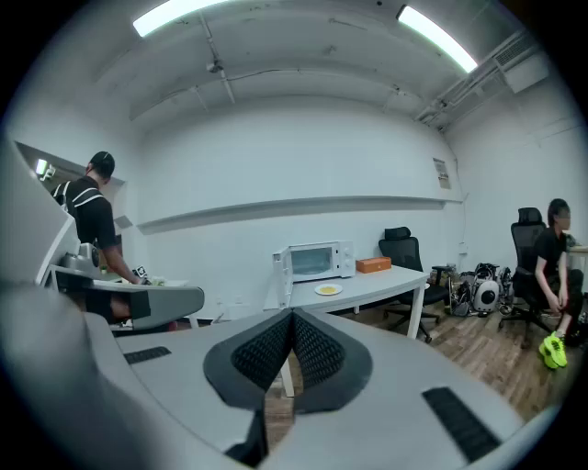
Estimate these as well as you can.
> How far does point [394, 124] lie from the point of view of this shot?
5.2 feet.
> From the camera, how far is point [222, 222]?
5.1 feet.
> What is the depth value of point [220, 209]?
4.9 feet.
